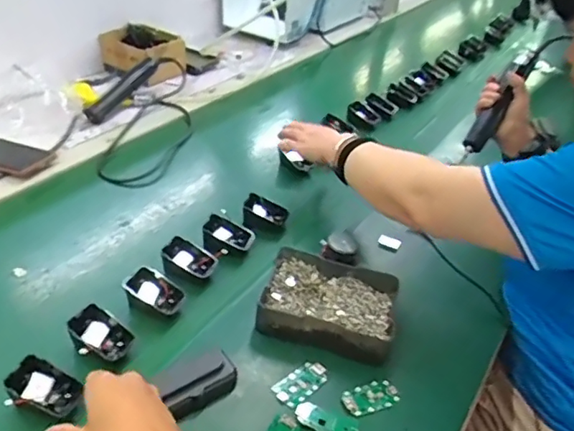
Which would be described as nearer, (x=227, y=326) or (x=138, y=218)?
(x=227, y=326)

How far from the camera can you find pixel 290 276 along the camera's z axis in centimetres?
70.4

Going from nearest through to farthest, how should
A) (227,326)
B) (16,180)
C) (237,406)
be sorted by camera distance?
(237,406) → (227,326) → (16,180)

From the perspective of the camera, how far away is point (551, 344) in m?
0.697

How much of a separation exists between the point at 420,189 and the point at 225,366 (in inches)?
12.25

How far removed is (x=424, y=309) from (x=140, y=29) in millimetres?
938

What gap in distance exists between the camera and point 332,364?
0.637m

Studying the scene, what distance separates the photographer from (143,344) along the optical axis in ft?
2.153

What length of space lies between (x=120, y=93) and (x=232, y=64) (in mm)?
370

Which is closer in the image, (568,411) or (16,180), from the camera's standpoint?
(568,411)

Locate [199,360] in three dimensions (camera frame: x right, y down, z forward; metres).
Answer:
(-0.104, 0.172, 0.647)

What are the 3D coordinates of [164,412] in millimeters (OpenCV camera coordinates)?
(-107, 172, 477)

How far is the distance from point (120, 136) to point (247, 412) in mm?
639

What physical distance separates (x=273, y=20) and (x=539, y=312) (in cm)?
99.8

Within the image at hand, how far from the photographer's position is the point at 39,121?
3.344ft

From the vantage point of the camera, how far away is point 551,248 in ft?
2.011

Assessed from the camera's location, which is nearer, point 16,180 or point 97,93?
point 16,180

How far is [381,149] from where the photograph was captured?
72.7 cm

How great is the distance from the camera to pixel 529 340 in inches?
28.42

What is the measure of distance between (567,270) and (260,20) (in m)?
1.053

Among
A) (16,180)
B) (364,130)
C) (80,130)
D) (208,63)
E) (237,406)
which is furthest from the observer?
(208,63)

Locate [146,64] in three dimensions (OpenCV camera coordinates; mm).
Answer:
(-287, -308, 1114)

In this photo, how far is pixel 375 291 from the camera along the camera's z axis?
2.332 feet
